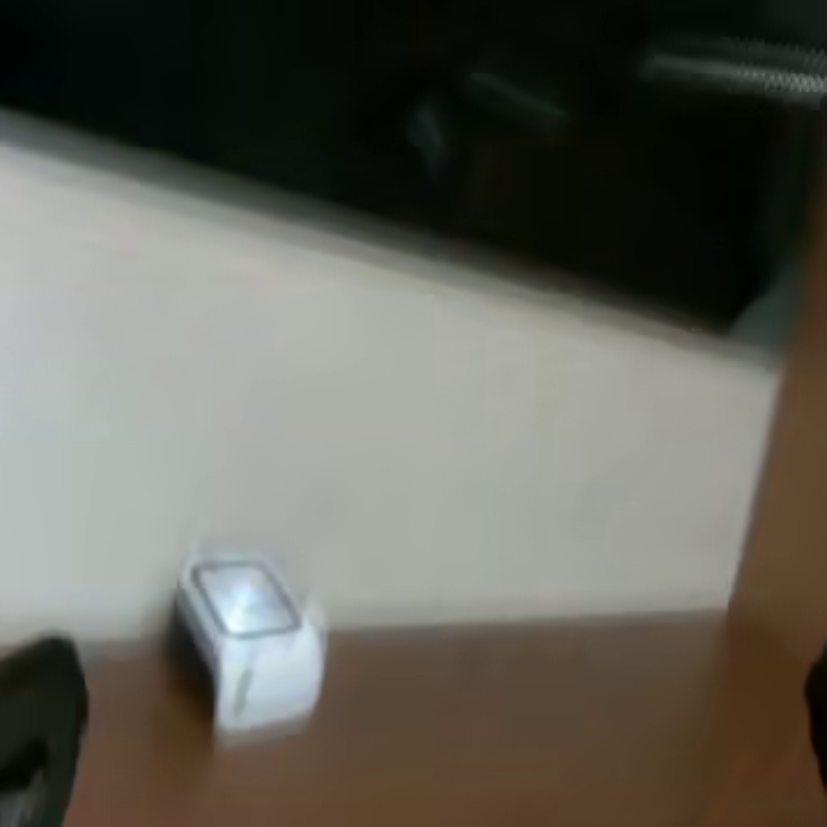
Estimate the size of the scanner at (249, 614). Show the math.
Real span ~ 13.3 cm
Edge pixels: (229, 555), (286, 722)
Span in pixels = sqrt((286 - 229)**2 + (722 - 555)**2) = 176 px
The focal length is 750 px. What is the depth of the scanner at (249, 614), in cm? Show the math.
Depth = focal length * real span / span in pixels = 750 * 13.3 / 176 = 56.7 cm
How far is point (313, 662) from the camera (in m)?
0.563
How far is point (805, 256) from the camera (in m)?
1.031
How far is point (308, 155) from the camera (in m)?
0.699
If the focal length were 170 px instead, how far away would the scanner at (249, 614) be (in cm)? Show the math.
Depth = focal length * real span / span in pixels = 170 * 13.3 / 176 = 12.8 cm
